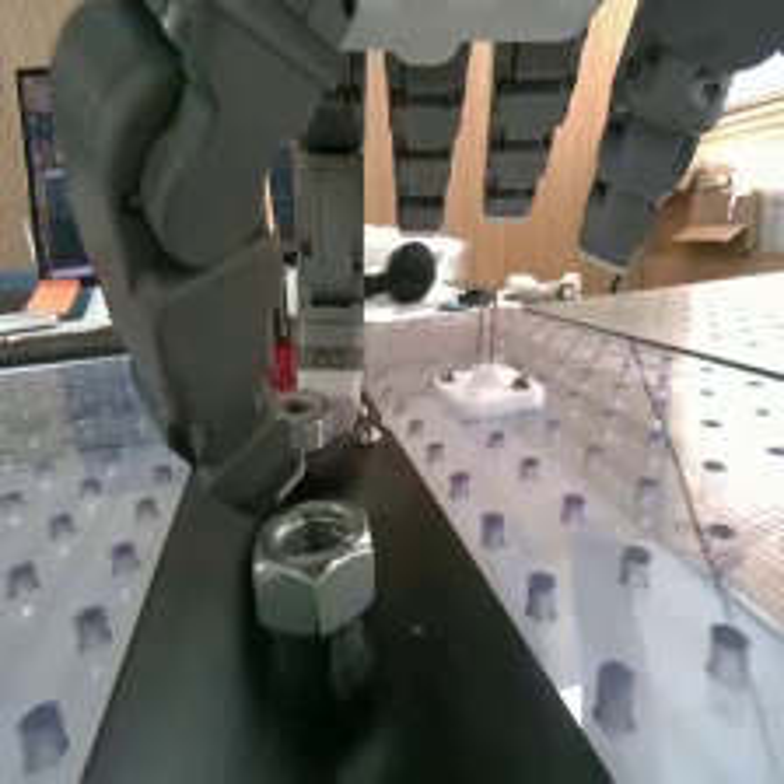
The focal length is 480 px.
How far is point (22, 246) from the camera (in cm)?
232.9
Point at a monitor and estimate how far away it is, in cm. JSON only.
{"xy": [57, 246], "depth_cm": 94.2}
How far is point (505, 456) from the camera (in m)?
0.164
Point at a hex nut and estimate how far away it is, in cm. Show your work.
Position in the image: (313, 565)
Edges: (253, 568), (372, 568)
Apparent size = 372 - 253 = 119 px
Real size ≈ 1.8 cm
Distance = focal length * real size / apparent size = 480 * 1.8 / 119 = 7.3 cm
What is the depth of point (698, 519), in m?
0.122
